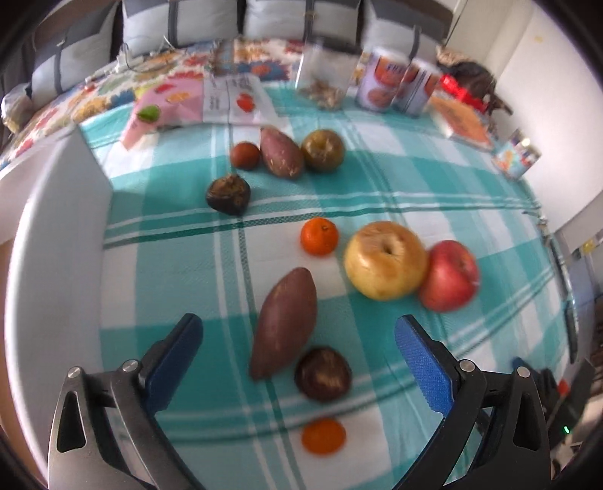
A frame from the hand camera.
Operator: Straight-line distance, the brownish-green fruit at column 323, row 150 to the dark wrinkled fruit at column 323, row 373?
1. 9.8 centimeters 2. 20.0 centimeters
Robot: 2
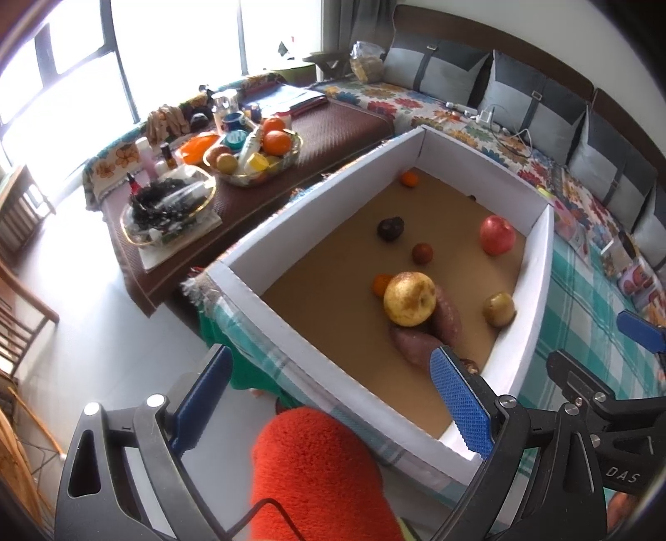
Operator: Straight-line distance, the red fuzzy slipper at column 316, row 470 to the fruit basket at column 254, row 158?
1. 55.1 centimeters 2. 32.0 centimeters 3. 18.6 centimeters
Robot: 1
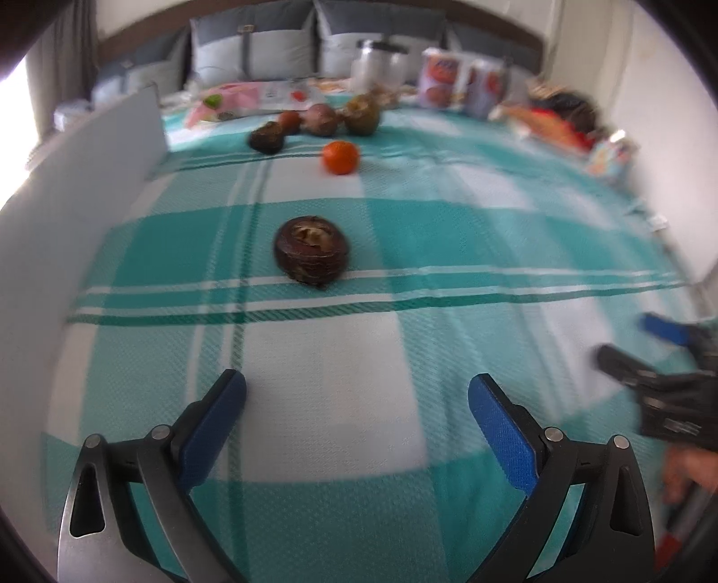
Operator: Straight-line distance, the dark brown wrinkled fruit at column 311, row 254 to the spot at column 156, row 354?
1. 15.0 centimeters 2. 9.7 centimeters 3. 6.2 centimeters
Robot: 2
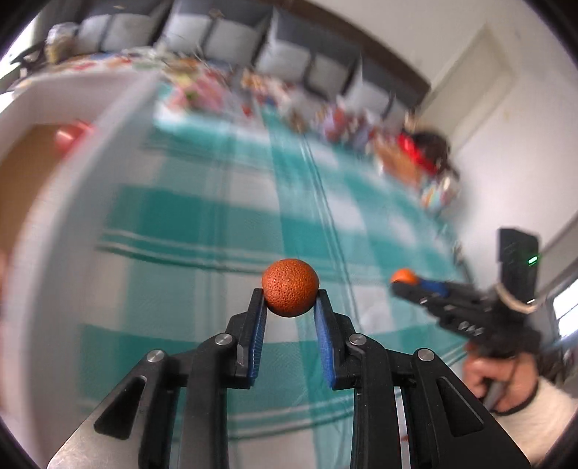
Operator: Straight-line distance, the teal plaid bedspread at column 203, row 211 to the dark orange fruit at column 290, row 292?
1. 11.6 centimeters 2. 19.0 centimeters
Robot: 2
